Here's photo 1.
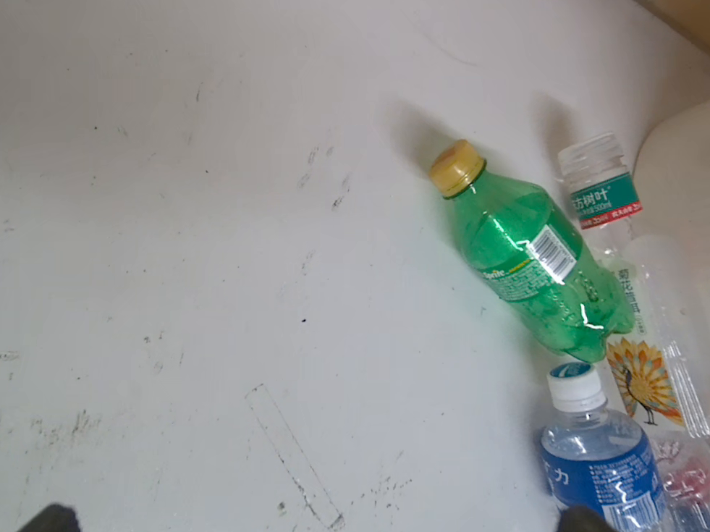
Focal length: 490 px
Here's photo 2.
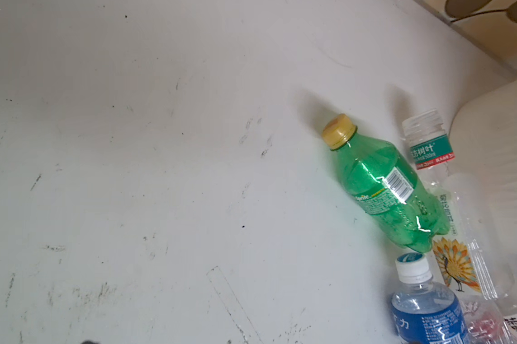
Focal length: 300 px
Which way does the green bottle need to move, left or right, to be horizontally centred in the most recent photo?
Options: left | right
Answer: left
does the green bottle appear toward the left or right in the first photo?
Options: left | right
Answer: right
